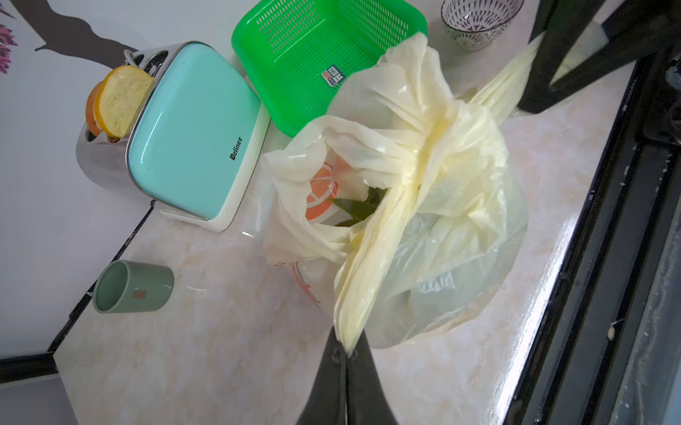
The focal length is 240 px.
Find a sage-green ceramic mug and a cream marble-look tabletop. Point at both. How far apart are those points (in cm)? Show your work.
Sage-green ceramic mug: at (132, 286), depth: about 38.7 cm
Cream marble-look tabletop: at (221, 331), depth: about 38.8 cm
Difference in the image plane: about 15.9 cm
Depth difference = 38.8 - 38.7 = 0.1 cm
Total distance = sqrt(difference in the image plane^2 + depth difference^2) = sqrt(15.9^2 + 0.1^2) = 15.9 cm
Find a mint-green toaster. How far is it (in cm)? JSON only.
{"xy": [191, 132], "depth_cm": 36.1}
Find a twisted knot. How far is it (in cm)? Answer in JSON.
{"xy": [431, 147], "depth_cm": 10.1}
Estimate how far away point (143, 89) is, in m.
0.344
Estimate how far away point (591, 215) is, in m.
0.286
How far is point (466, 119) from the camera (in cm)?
9.8
